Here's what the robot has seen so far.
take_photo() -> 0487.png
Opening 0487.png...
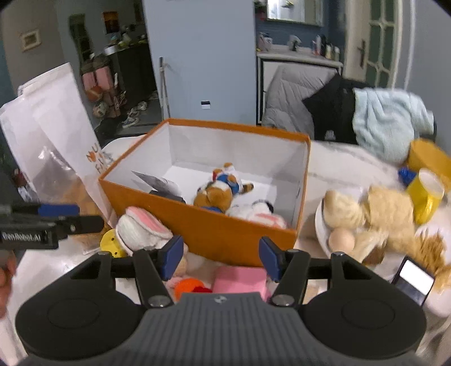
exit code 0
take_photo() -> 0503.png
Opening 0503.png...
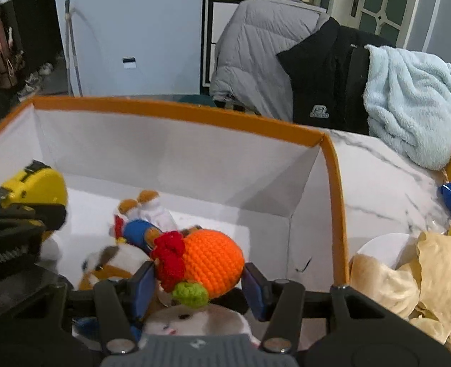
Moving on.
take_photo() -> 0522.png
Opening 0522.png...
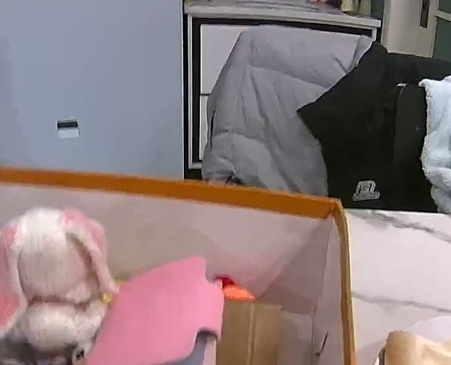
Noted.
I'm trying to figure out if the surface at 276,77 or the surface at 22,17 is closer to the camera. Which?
The surface at 276,77

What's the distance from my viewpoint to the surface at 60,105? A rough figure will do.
182 cm

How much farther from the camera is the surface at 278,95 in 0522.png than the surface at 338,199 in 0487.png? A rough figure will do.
60 cm

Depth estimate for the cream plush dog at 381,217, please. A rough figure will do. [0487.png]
29 cm

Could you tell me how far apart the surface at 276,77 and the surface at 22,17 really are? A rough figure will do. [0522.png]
120 cm

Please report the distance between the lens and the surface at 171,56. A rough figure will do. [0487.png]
154 cm

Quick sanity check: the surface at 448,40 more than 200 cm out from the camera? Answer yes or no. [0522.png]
No

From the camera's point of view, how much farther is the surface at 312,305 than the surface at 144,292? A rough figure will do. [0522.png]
9 cm

